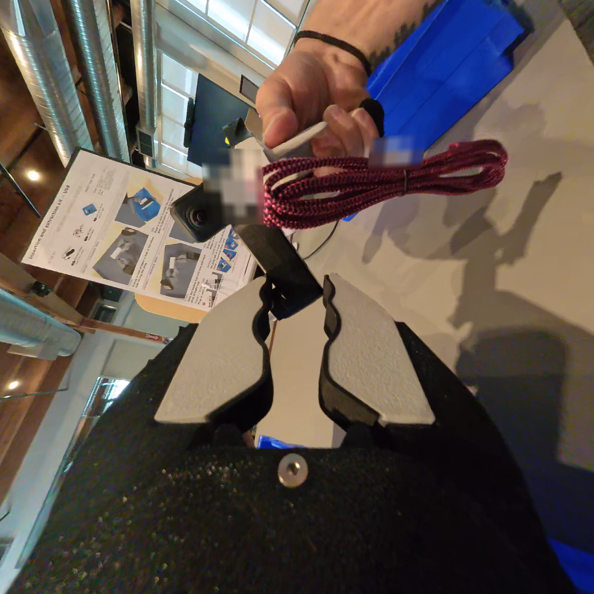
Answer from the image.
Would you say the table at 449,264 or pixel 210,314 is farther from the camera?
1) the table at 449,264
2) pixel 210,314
1)
